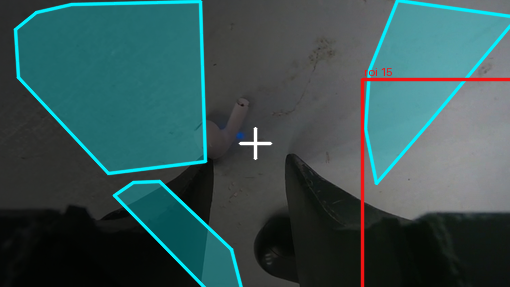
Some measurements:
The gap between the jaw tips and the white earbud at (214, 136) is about 2 centimetres.
